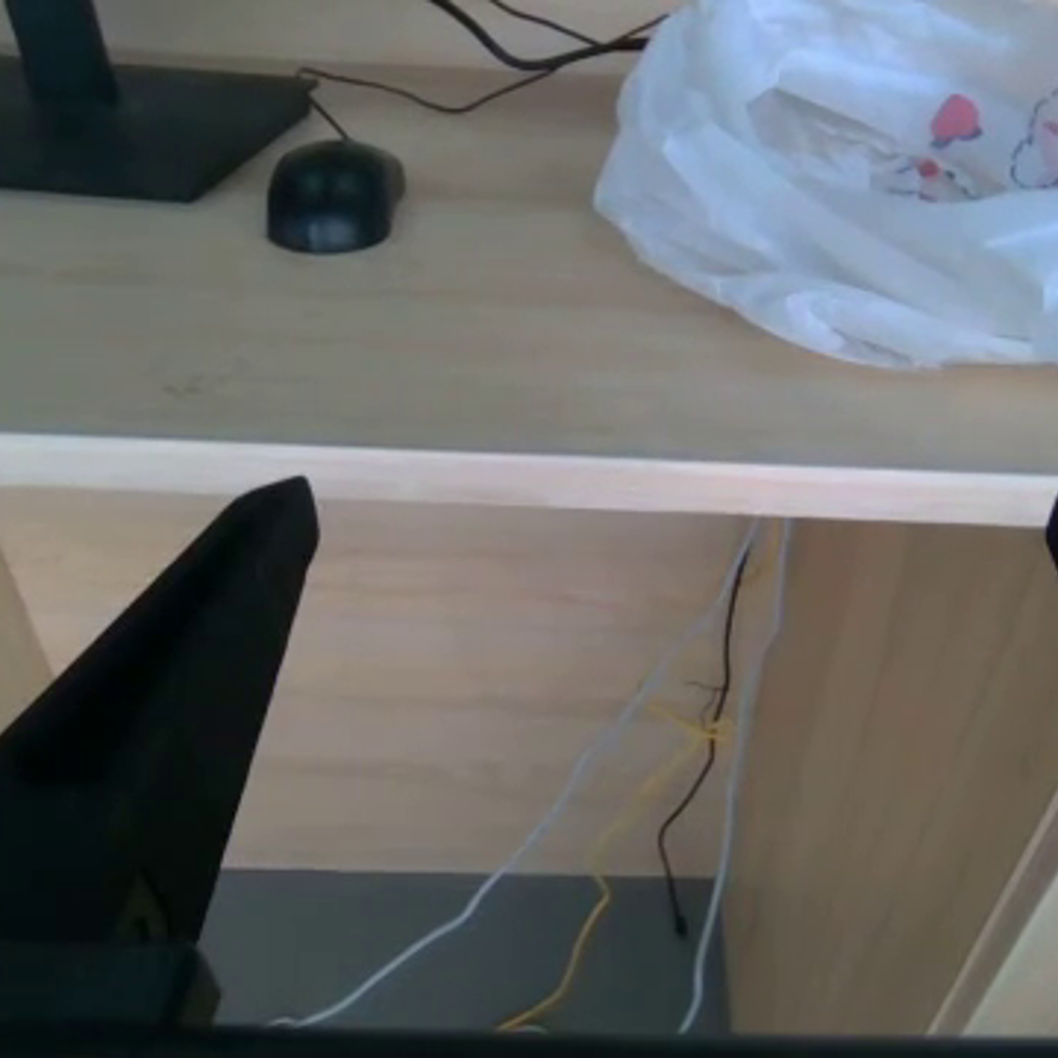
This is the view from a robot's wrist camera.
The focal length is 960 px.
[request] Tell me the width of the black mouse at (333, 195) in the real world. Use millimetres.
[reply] about 55 millimetres
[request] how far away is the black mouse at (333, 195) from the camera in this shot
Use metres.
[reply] about 0.391 metres
